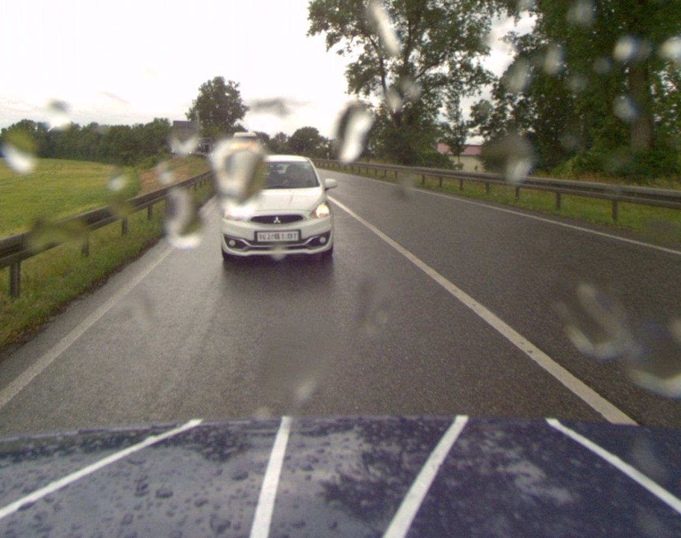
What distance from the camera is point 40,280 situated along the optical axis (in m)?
6.14

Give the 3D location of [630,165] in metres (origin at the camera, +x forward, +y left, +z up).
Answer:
(24.59, -13.17, 4.84)

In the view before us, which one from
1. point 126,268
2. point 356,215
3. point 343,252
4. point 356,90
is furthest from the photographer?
point 356,90

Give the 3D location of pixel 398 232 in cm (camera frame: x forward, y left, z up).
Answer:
(1047, -113, 75)

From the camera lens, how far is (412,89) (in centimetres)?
5359

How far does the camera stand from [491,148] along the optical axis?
2244 inches

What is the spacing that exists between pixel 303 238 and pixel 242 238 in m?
0.81

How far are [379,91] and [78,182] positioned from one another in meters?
33.6

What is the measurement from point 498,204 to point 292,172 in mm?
8837

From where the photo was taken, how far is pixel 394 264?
775 centimetres

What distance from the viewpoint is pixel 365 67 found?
5336 centimetres

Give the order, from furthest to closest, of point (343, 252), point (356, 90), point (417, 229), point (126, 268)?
1. point (356, 90)
2. point (417, 229)
3. point (343, 252)
4. point (126, 268)

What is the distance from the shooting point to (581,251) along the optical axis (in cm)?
850

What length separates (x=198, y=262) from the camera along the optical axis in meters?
7.92

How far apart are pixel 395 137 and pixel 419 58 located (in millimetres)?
10609

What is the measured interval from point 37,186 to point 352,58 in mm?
33415

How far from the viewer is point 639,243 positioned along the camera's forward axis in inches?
366

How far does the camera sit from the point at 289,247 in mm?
6759

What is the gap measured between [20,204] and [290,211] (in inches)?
1133

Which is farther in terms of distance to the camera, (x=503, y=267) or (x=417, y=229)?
(x=417, y=229)

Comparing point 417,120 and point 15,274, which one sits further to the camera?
point 417,120

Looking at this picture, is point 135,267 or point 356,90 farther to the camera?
point 356,90

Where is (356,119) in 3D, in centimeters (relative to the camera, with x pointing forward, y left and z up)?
(5723, -190, 1687)
